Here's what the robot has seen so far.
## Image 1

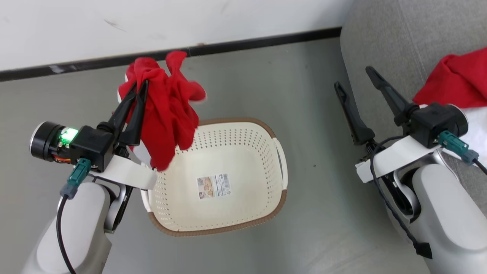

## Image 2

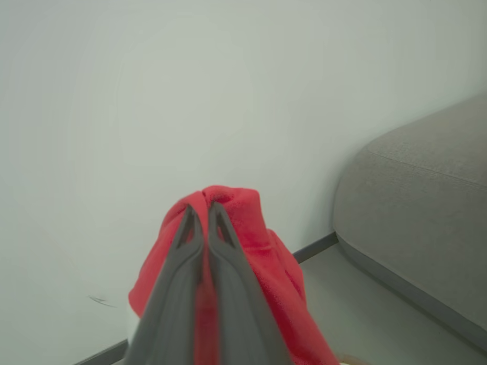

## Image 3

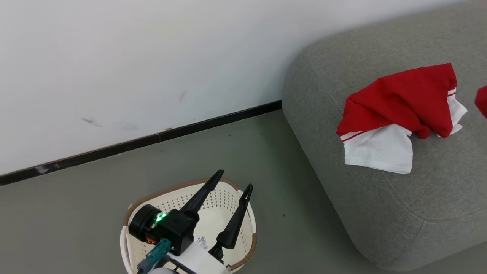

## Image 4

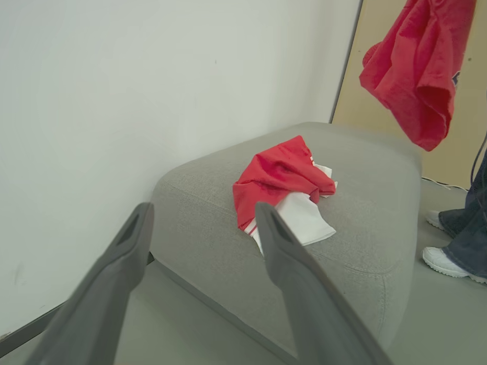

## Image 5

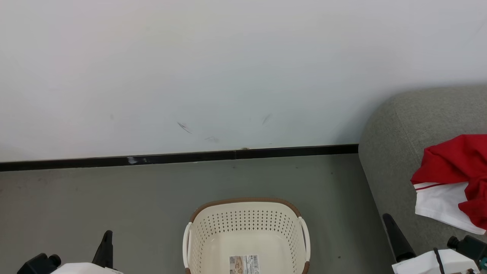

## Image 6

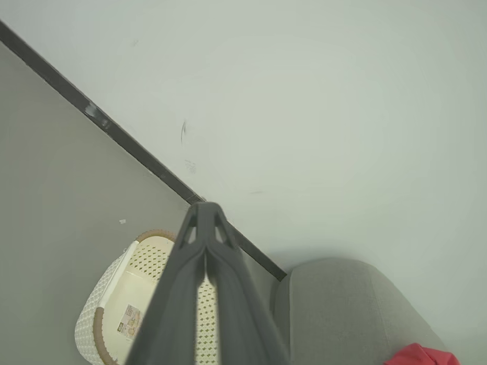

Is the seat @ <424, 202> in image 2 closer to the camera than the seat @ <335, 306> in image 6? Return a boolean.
True
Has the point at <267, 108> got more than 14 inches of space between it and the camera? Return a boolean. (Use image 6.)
True
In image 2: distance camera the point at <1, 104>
About 10 inches
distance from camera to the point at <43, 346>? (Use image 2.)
About 16 inches
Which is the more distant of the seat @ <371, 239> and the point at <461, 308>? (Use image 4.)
The point at <461, 308>
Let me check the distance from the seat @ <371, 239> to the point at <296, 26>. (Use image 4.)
About 35 inches
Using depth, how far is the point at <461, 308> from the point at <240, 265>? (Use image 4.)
About 28 inches
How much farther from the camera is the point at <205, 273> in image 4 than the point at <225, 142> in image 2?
4 inches
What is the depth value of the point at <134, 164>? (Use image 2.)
About 14 inches
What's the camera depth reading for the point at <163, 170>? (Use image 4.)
About 26 inches
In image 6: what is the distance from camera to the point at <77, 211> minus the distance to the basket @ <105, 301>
About 6 inches
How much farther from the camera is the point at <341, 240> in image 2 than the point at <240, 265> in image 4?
7 inches
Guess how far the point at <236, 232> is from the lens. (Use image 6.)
About 31 inches
